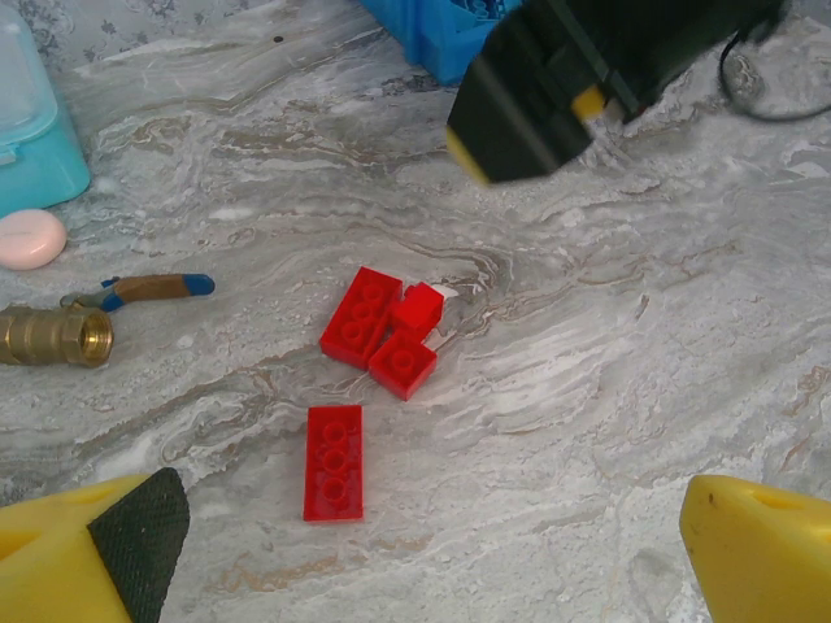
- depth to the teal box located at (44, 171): 36.9 cm.
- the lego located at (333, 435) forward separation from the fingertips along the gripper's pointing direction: 16.7 cm.
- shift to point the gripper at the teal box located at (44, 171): 28.2 cm to the left / 0.5 cm up.
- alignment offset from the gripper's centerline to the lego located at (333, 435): 5.5 cm to the left / 12.1 cm down.
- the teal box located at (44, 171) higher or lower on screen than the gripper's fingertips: Higher.
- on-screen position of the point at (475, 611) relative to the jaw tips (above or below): Below.
